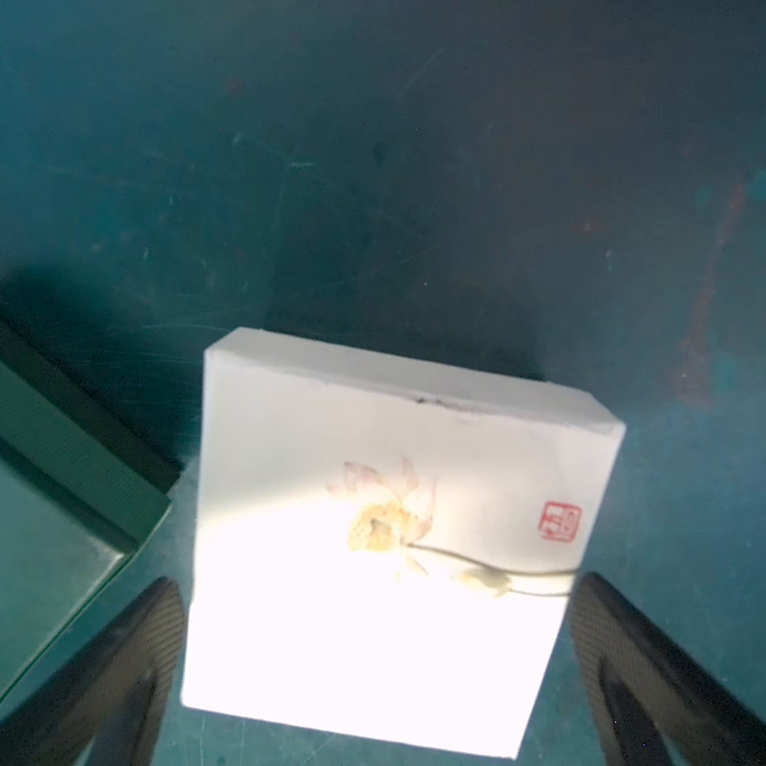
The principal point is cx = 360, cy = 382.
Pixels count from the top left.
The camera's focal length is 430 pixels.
Tell me where the red stamp is, measured from the fingertips: x, y, z in millimeters, camera axes x right, y down, z forward.
(41, -22, -3)
